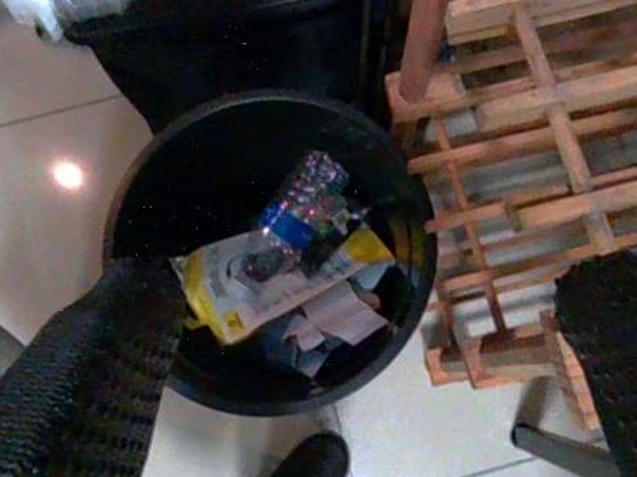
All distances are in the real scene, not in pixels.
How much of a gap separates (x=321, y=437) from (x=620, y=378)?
568mm

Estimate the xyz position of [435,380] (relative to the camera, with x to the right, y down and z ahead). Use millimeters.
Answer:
(113, 136, 552)

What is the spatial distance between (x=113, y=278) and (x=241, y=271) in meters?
0.446

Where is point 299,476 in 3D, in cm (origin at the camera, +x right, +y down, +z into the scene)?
(-1.8, 23.6, 57.6)

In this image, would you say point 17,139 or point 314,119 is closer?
point 314,119

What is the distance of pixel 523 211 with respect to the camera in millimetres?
225

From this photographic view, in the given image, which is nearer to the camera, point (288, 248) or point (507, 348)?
point (507, 348)

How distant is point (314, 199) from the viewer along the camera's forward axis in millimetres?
530

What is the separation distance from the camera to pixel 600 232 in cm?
22.5

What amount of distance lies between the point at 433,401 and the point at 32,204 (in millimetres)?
525

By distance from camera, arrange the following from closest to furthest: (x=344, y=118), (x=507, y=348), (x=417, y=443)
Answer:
(x=507, y=348) < (x=344, y=118) < (x=417, y=443)

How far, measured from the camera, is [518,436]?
595mm

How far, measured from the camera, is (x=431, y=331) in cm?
64.4

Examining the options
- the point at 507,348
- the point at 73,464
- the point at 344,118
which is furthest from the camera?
the point at 344,118

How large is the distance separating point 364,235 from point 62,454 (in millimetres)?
496

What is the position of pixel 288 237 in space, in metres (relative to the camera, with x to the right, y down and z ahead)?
(-0.027, -0.001, 0.533)

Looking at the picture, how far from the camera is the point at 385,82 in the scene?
1.443 ft

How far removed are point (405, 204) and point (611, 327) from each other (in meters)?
0.401

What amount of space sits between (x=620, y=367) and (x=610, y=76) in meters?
0.194

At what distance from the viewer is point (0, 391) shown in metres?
0.065

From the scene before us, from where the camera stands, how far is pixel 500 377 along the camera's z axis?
0.400 meters

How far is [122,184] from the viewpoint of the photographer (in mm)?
443
